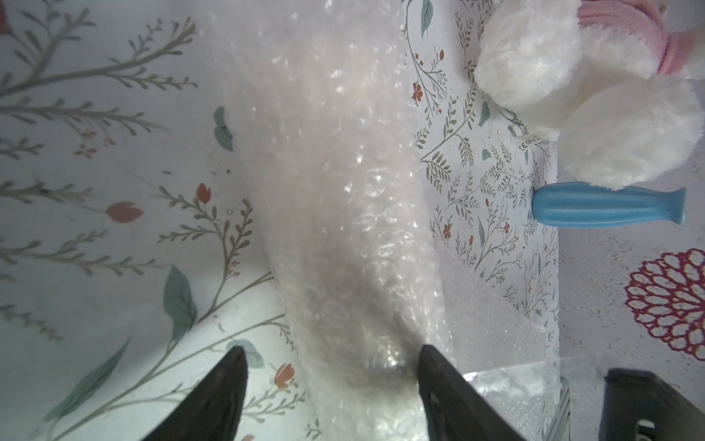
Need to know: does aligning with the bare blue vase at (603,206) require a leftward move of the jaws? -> No.
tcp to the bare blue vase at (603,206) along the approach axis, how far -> Approximately 21.4 cm.
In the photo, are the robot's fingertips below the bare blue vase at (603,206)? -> Yes.
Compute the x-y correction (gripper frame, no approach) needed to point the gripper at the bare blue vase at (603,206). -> 33.1 cm to the right, 3.6 cm down.
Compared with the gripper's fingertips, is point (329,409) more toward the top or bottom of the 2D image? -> Bottom.
